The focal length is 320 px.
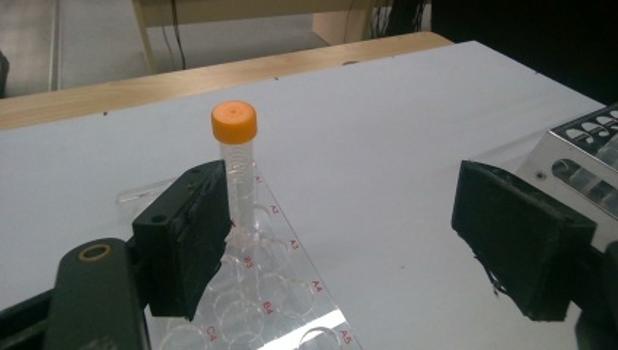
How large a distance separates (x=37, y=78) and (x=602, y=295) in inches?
85.60

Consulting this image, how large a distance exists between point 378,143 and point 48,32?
2.525 metres

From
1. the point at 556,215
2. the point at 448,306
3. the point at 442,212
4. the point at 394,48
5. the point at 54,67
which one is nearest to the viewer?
the point at 556,215

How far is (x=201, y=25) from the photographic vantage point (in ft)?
7.273

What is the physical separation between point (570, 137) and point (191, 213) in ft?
0.951

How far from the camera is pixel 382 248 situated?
0.243 meters

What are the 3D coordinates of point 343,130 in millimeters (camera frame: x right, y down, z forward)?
(37, -49, 346)

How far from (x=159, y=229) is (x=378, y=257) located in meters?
0.199

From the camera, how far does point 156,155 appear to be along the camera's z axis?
0.964ft

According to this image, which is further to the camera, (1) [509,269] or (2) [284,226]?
(2) [284,226]

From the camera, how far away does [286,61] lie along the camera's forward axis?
0.491 metres

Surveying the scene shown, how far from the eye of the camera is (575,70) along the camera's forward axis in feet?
3.002

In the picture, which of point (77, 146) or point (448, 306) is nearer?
point (448, 306)

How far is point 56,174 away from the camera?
0.876ft

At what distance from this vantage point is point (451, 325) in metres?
0.206

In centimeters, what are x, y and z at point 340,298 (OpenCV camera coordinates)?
(2.1, 8.3, 21.3)

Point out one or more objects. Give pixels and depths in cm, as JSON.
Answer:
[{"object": "tube", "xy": [235, 156], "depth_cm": 15.6}]

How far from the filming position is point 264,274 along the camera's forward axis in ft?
0.486
